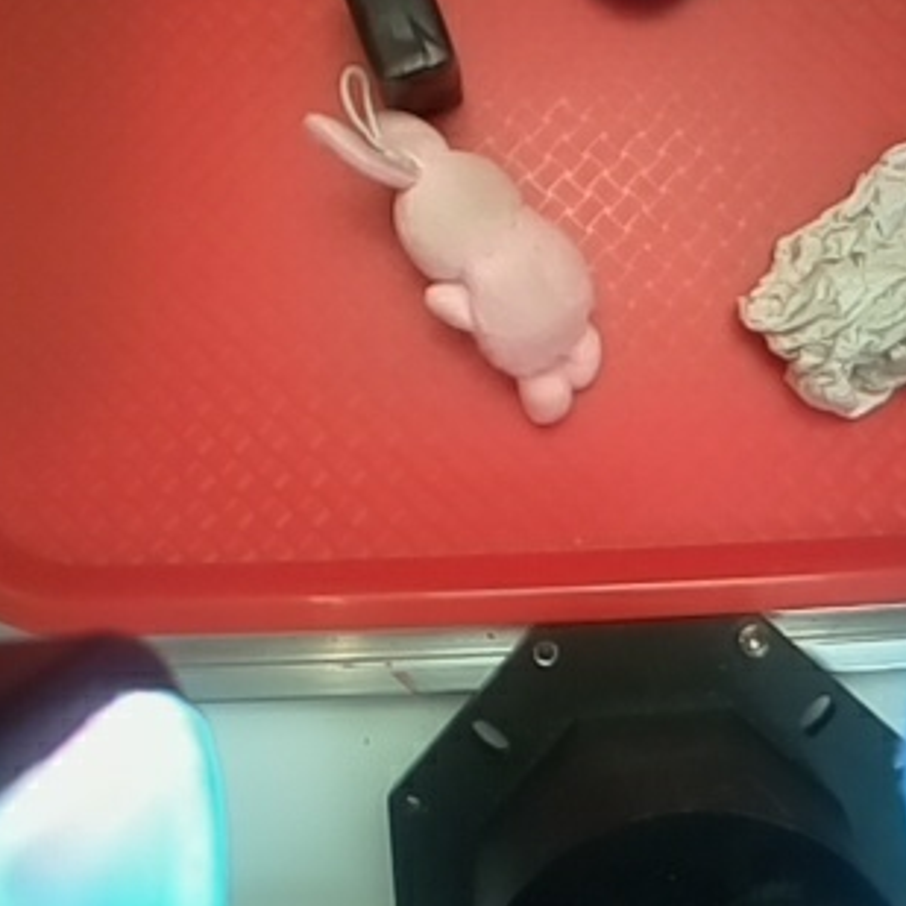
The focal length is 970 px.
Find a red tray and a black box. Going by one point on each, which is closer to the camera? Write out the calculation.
Red tray: at (39, 491), depth ≈ 28.8 cm
Black box: at (397, 16), depth ≈ 25.6 cm
Comparison: 25.6 < 28.8
Closer: black box
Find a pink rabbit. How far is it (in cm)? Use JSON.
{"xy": [482, 250], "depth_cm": 25.7}
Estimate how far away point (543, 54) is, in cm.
30.1
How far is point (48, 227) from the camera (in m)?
0.295
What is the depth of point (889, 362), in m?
0.287
